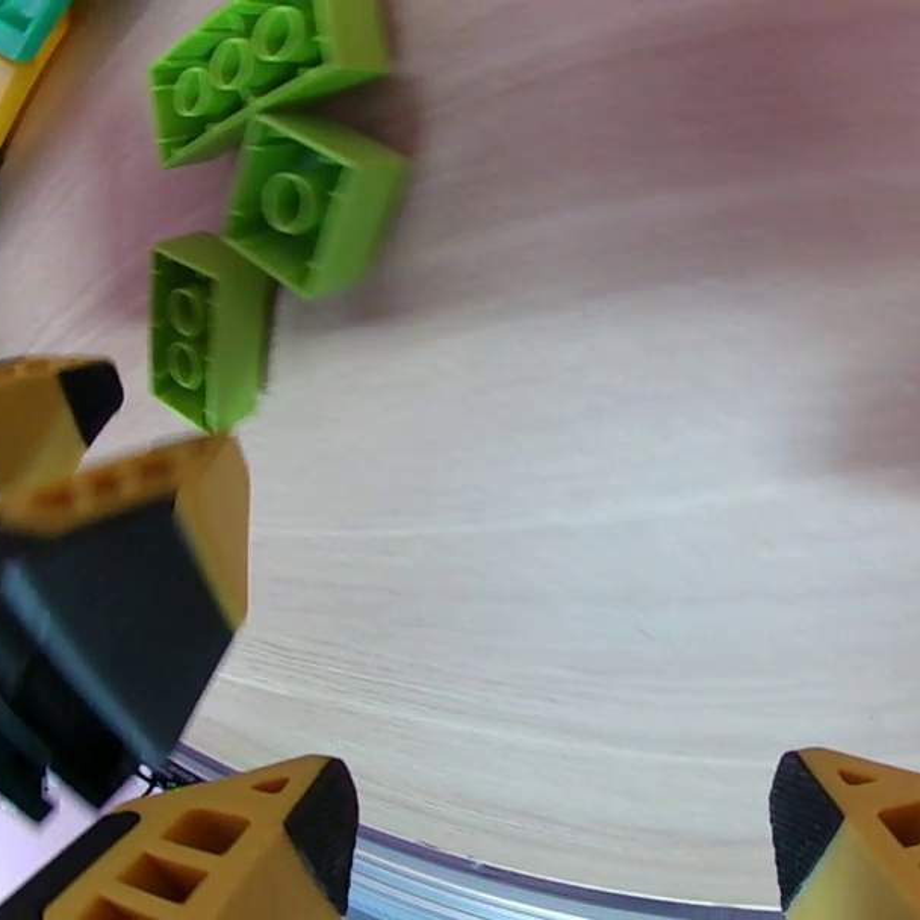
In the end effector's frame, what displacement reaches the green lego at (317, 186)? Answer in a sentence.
I'd say 0.050 metres left, 0.085 metres up and 0.069 metres forward.
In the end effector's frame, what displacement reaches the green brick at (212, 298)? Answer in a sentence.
I'd say 0.089 metres left, 0.061 metres up and 0.088 metres forward.
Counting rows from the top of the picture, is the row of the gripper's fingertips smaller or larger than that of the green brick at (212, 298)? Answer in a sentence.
The row number is larger for the gripper's fingertips.
